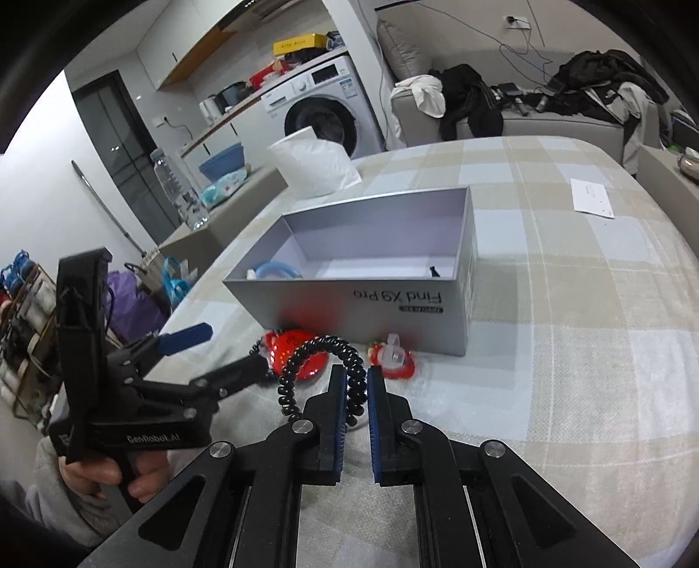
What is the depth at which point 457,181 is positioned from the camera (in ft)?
1.019

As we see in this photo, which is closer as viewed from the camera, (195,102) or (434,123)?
(434,123)

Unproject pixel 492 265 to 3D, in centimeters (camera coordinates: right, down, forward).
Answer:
(10.7, -3.0, 19.3)

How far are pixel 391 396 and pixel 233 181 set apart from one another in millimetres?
710

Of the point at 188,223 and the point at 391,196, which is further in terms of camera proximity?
the point at 188,223

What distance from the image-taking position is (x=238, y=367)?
0.145 m

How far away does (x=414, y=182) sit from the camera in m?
0.350

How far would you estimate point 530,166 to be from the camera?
0.284 metres

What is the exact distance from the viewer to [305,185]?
43.8 centimetres

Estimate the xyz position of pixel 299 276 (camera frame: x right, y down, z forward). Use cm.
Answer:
(-5.7, -2.6, 25.7)

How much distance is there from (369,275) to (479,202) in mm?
153

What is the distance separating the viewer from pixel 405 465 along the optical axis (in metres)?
0.065

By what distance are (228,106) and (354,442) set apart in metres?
2.122

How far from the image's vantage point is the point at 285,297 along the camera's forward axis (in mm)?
180

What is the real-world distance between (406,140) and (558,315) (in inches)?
46.67

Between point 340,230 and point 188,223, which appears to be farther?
point 188,223

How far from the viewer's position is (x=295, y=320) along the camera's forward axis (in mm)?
199

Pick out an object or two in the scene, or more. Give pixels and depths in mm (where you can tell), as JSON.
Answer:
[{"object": "small red-and-clear ornament", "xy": [393, 354]}, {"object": "water bottle", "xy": [179, 192]}, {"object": "washing machine", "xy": [326, 112], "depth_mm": 1188}]
